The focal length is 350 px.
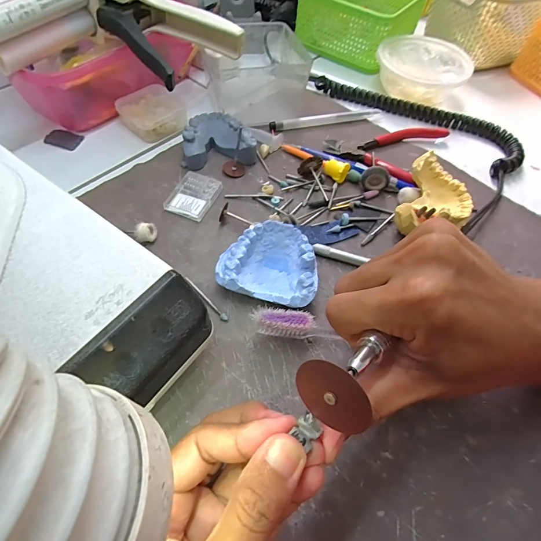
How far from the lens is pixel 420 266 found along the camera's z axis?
0.153m

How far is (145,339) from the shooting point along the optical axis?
0.556 feet

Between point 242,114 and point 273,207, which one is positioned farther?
point 242,114

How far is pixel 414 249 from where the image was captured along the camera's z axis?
0.516ft

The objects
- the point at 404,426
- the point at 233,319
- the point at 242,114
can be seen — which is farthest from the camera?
the point at 242,114

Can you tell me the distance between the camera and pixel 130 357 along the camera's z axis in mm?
165

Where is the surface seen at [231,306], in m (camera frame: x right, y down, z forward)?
(-0.028, 0.025, 0.247)

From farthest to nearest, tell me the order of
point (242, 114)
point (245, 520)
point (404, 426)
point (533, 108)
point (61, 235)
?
1. point (533, 108)
2. point (242, 114)
3. point (404, 426)
4. point (61, 235)
5. point (245, 520)

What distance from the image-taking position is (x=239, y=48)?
0.327 metres

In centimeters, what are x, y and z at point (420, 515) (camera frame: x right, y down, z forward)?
(8.1, 13.2, 18.7)

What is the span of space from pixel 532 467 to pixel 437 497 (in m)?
0.064

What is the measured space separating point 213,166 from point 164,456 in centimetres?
27.2

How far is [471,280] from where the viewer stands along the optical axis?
5.98 inches

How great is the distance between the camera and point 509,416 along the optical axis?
0.218 meters

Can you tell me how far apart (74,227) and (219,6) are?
44.3 centimetres

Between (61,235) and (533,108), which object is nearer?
(61,235)

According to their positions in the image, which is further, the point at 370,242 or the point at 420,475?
the point at 370,242

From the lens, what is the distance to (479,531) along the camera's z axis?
0.184 meters

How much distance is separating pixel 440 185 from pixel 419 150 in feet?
0.257

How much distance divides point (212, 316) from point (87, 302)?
0.089 metres

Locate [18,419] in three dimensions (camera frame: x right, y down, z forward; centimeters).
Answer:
(-4.8, 2.8, 6.5)

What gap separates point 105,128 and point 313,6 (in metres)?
0.294

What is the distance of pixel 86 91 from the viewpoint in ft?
1.092
